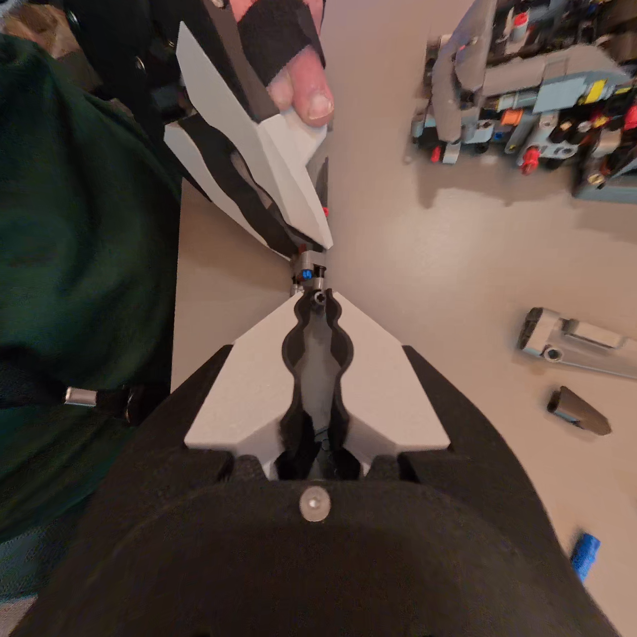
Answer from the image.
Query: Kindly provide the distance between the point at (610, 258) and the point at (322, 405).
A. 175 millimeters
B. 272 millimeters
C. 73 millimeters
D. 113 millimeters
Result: A
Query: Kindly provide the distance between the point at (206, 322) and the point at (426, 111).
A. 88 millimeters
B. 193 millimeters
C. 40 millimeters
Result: B
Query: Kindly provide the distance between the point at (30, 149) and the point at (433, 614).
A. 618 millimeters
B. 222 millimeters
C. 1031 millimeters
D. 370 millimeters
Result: B
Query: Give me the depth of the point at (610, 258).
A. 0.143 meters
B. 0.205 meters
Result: A
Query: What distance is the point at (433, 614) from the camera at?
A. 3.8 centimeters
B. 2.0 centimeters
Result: A
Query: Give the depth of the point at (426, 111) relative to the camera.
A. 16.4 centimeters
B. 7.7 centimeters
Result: A
